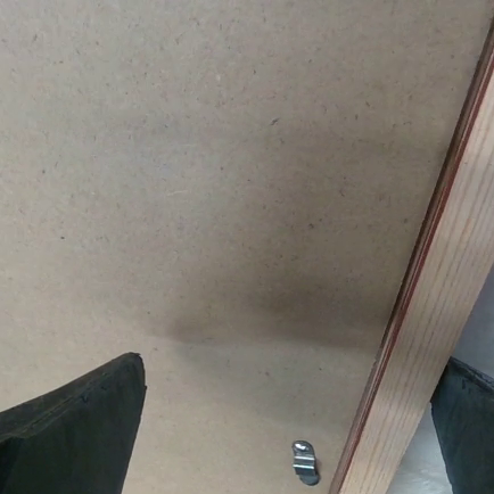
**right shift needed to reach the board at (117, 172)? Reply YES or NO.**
NO

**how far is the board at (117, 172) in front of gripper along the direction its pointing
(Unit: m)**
Roughly 0.034m

